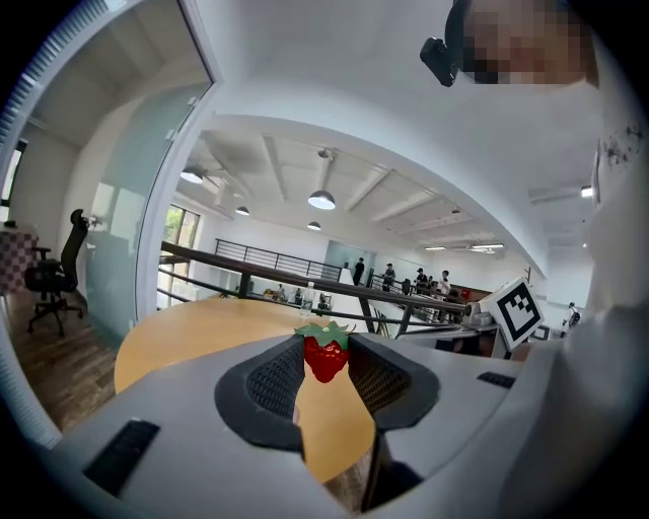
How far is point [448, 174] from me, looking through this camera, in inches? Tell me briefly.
It's roughly 45 inches from the lens.
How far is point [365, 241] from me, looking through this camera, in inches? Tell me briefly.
It's roughly 266 inches from the lens.
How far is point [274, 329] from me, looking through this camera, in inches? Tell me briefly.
It's roughly 26 inches from the lens.
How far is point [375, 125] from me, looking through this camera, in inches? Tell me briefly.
It's roughly 41 inches from the lens.
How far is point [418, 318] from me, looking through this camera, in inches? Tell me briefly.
It's roughly 156 inches from the lens.
